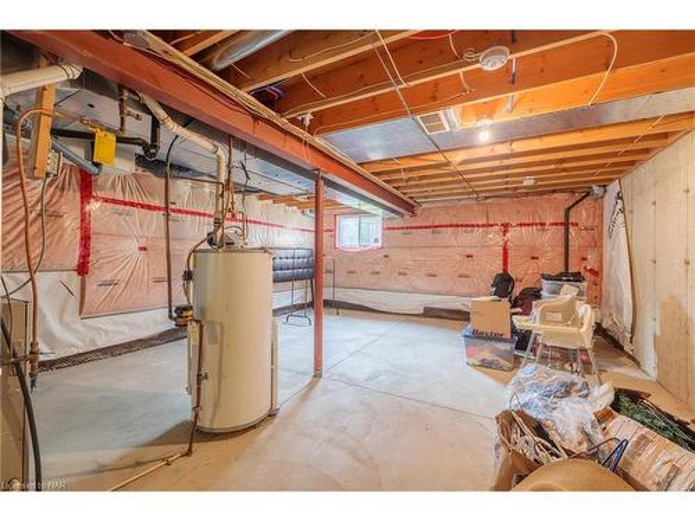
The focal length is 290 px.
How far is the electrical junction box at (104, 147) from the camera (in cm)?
162.5
